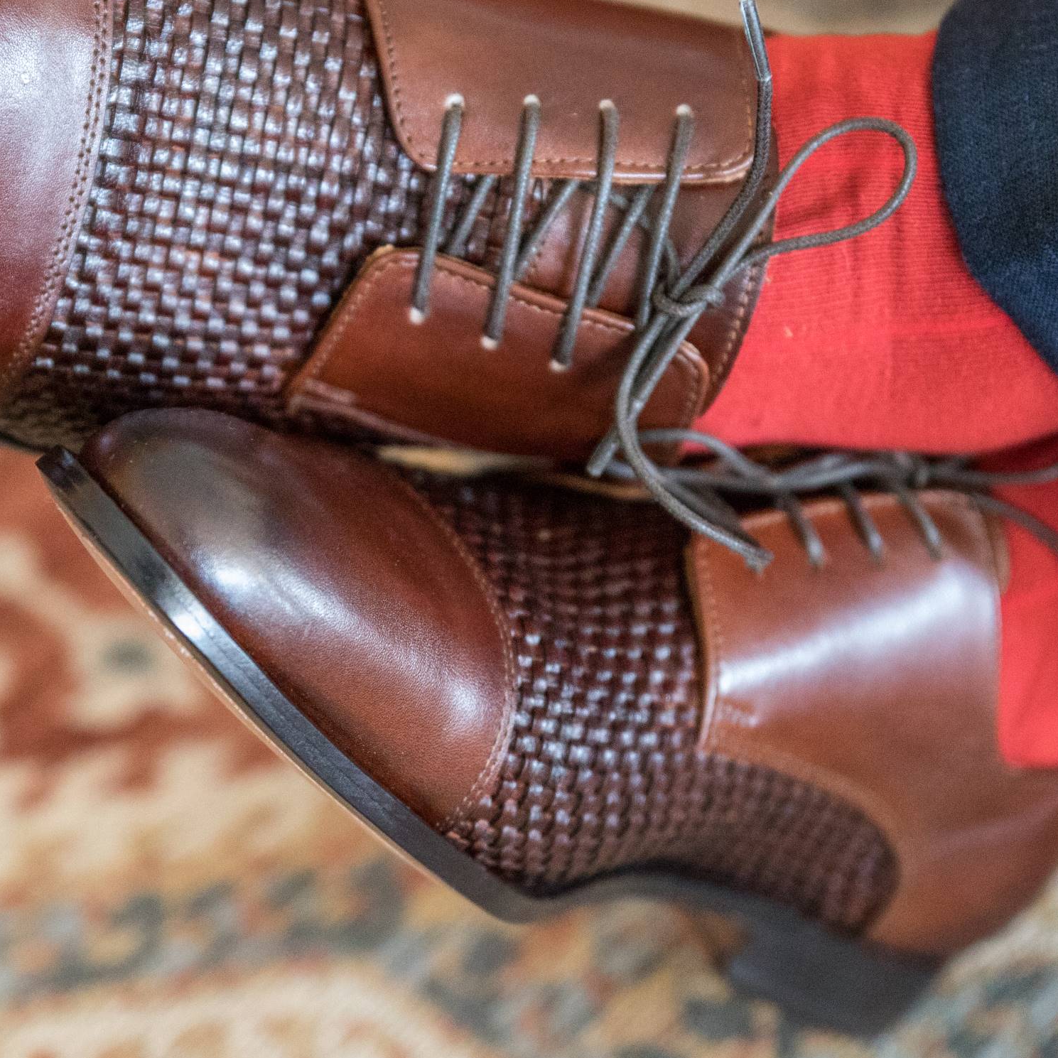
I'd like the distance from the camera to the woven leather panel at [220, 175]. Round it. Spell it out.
Forty-four centimetres

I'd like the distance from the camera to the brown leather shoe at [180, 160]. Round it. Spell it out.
Forty-four centimetres

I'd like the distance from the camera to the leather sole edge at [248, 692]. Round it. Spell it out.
Forty-three centimetres

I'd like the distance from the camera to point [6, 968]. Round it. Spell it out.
Fifty-five centimetres

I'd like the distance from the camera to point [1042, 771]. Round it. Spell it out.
Fifty-one centimetres

